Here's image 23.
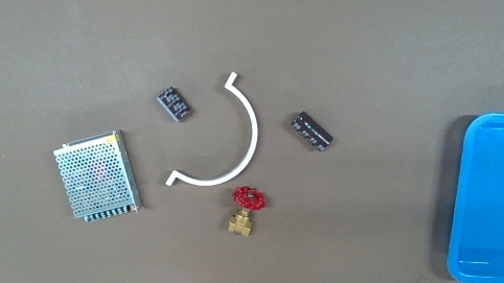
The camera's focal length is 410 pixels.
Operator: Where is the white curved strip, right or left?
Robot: left
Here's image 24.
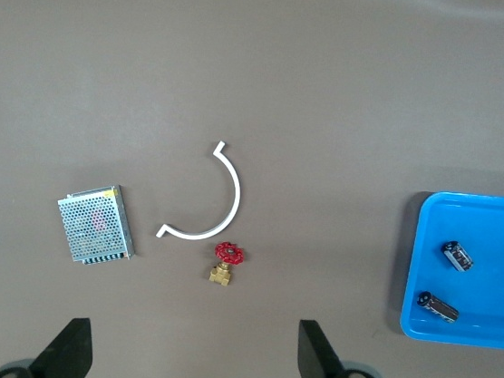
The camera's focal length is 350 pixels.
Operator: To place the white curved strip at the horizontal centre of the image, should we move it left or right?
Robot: right
